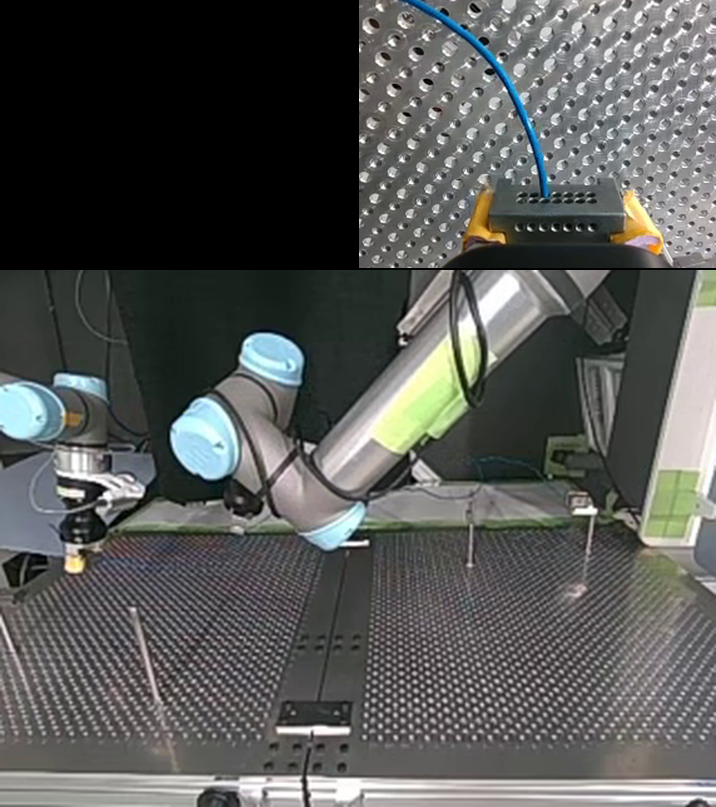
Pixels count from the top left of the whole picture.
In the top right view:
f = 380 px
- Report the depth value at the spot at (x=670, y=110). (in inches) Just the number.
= 10.8
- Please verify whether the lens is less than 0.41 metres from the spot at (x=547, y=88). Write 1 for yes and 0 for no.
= 1
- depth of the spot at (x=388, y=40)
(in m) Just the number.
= 0.229
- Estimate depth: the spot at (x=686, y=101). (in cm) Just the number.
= 27.3
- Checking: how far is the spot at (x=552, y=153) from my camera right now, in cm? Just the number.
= 28.2
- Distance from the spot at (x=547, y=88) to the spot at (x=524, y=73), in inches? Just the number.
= 0.7
